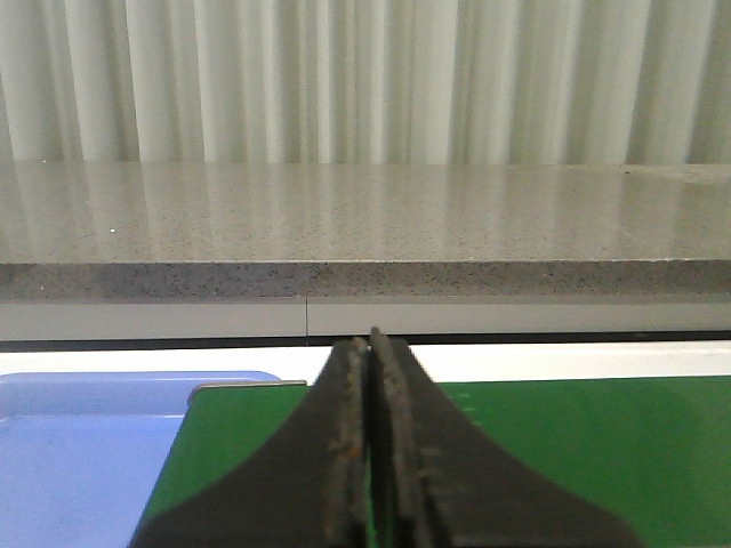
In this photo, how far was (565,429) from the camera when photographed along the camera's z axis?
0.347m

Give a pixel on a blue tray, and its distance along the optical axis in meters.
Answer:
(80,445), 0.430 meters

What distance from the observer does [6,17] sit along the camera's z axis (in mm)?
1002

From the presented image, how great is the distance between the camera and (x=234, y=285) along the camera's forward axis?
567 millimetres

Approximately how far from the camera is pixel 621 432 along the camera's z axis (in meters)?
0.344

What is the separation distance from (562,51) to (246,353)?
80.6cm

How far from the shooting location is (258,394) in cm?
37.7

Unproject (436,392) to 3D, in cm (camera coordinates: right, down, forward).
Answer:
(1.2, 2.4, 9.2)

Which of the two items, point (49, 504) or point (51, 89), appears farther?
point (51, 89)

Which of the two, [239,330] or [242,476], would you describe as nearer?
[242,476]

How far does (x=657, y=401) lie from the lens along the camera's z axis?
1.238 feet

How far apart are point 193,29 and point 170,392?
2.591 feet

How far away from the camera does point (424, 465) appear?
69 millimetres

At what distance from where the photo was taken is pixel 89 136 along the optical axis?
108.9cm

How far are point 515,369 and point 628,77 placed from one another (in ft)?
2.408

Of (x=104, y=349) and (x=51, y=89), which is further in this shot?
(x=51, y=89)

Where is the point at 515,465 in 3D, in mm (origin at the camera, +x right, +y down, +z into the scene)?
(18, 27, 70)

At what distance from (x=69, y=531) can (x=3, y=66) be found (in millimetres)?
970
